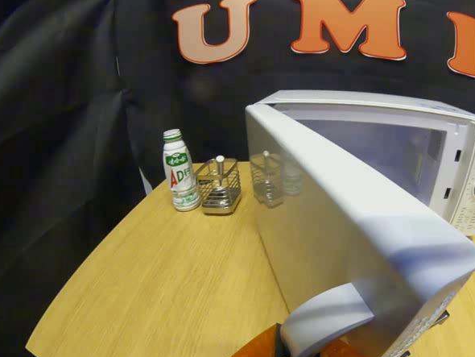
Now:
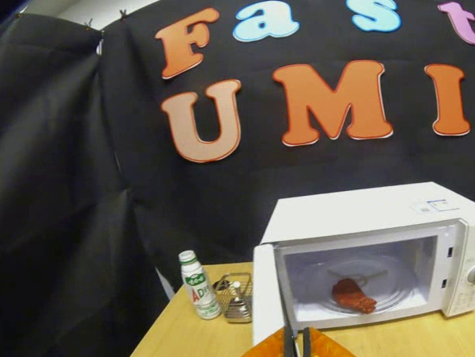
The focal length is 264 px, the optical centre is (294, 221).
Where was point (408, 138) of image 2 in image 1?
[421, 67]
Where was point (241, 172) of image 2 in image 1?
[243, 74]
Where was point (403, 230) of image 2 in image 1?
[411, 116]
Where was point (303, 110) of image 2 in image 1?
[317, 24]
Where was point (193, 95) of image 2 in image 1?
[207, 6]
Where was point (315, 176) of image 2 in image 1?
[319, 87]
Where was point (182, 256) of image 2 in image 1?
[166, 133]
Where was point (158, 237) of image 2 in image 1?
[146, 137]
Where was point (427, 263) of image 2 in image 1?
[430, 167]
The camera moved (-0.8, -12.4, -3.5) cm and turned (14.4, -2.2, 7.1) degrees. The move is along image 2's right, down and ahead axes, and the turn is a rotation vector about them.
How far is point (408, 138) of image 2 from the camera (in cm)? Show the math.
Match in image 1: (421, 67)
Lens distortion: too large to triangulate
Estimated depth ≈ 76.5 cm
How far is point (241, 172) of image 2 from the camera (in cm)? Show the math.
Match in image 1: (243, 74)
Lens distortion: too large to triangulate
Estimated depth ≈ 85.1 cm
